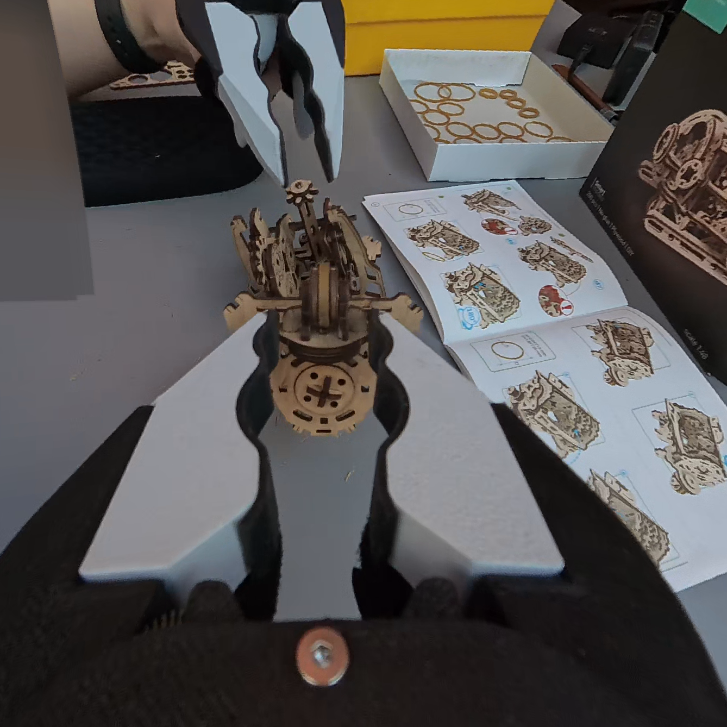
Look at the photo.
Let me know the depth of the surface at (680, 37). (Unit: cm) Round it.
It's 29 centimetres away.

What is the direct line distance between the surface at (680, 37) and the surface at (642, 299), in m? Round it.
~0.16 metres

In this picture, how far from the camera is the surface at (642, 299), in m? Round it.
Around 0.32 metres.

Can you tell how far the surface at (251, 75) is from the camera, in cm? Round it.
23 centimetres.

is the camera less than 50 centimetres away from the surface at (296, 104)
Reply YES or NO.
YES

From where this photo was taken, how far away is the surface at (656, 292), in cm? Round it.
Roughly 32 centimetres from the viewpoint.

